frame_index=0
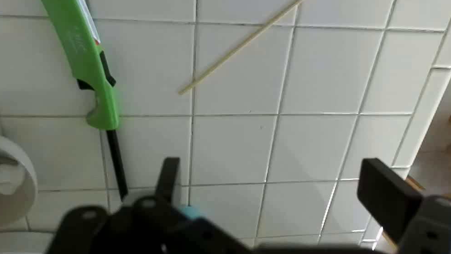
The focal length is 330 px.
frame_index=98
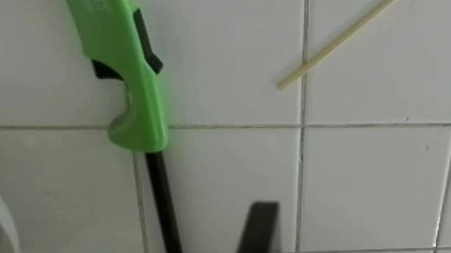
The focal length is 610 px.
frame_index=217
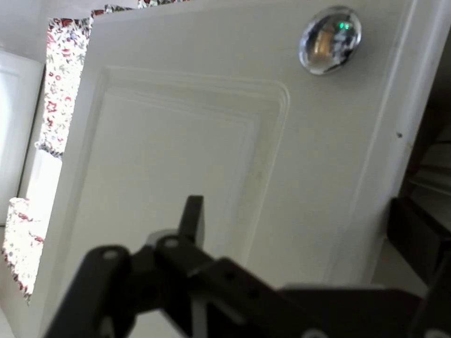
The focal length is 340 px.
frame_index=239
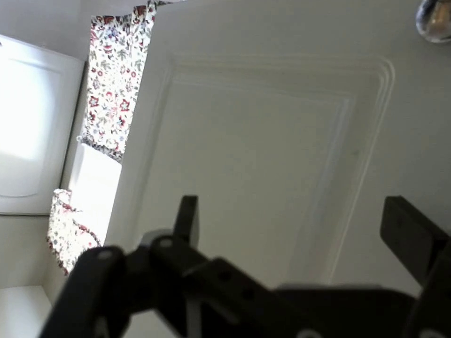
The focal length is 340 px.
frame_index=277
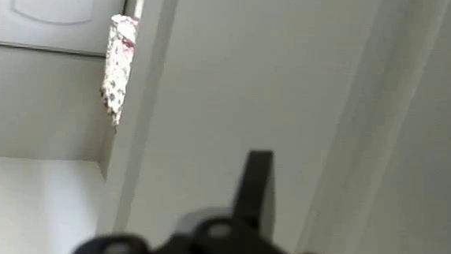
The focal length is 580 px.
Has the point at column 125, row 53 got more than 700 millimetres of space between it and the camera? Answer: yep
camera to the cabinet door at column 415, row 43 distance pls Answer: 166 millimetres
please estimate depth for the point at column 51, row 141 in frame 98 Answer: 427 millimetres
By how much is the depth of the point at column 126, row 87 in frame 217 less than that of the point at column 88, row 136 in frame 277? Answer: 1590 millimetres
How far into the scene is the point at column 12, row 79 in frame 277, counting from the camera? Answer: 1782 millimetres
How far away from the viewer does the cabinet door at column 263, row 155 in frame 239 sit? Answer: 249 millimetres
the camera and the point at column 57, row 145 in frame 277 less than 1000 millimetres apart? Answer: nope
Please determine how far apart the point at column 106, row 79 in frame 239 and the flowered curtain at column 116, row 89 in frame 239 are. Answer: 60 millimetres
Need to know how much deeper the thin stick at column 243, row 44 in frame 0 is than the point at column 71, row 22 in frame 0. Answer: 66 millimetres
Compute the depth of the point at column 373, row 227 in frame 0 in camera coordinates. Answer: 583 millimetres
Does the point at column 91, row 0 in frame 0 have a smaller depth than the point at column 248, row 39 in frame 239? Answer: nope
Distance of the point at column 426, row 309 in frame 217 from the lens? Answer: 76 millimetres
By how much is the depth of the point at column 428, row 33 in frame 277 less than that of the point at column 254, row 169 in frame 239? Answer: 93 millimetres
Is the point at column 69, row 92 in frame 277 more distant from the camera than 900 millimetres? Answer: yep
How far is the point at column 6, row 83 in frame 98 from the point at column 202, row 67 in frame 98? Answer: 121 millimetres
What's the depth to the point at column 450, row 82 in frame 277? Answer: 153 millimetres
